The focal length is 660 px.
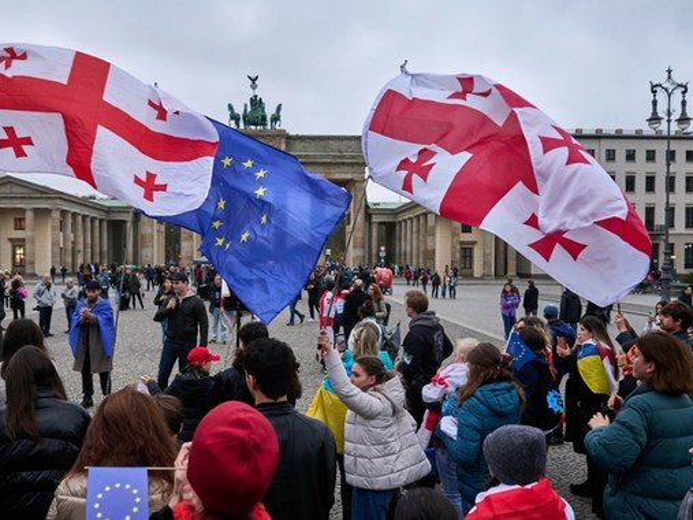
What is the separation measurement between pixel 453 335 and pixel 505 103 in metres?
13.9

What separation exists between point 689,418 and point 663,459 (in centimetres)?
27

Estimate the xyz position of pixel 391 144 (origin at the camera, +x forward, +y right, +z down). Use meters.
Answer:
(5.66, 0.38, -0.98)

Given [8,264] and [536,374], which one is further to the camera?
[8,264]

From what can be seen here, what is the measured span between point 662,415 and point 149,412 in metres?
2.65

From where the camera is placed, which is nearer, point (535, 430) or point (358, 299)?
point (535, 430)

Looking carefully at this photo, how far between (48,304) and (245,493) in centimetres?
1771

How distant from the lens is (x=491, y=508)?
8.57 feet

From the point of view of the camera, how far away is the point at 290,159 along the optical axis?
5.78 meters

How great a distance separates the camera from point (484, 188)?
5433mm

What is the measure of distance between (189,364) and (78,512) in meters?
2.58

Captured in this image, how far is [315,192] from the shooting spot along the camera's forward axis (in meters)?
5.62

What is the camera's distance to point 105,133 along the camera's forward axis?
5.10 m

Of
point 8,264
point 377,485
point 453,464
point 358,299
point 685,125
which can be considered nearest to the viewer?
point 377,485

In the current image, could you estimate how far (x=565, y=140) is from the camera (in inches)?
207

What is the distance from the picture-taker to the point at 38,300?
1771 cm

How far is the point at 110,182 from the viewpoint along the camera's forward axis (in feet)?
16.2

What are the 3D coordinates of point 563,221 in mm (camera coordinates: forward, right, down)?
(5000, 1620, -291)

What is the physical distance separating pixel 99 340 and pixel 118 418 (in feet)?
23.4

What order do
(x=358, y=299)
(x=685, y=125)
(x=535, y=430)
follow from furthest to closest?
(x=685, y=125)
(x=358, y=299)
(x=535, y=430)

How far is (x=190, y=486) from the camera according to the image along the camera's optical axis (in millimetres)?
2100

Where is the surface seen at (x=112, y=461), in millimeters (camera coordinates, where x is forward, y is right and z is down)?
(2525, -900, 776)
